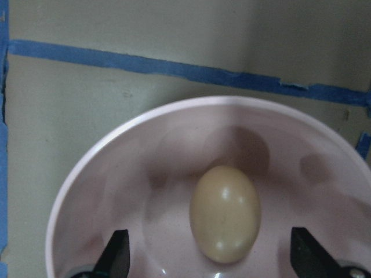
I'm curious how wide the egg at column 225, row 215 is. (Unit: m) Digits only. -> 0.040
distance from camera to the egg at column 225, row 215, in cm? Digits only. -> 14.6
